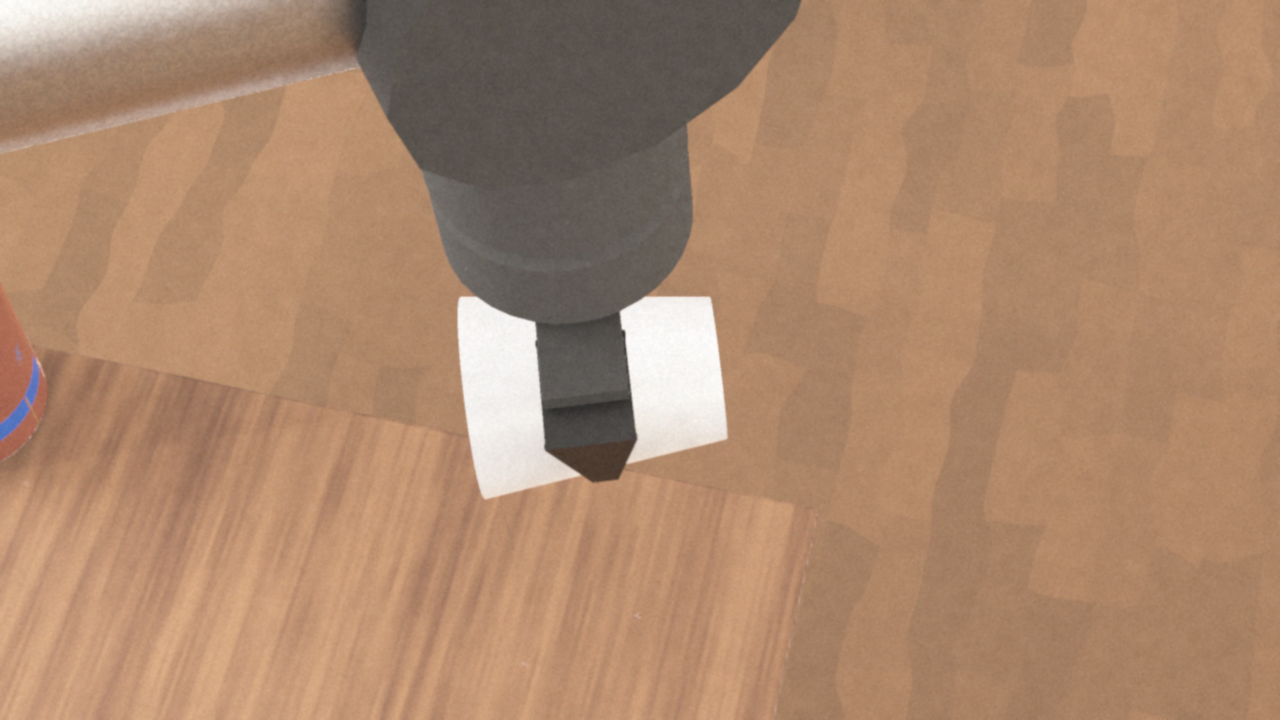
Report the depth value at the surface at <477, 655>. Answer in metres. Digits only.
0.977
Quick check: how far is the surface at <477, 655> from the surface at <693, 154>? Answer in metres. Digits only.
0.967
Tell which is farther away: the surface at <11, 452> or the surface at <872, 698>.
surface at <872, 698>
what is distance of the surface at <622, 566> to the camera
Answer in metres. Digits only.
0.997
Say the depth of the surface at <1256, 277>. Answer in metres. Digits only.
1.828
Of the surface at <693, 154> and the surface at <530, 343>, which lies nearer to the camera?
surface at <530, 343>
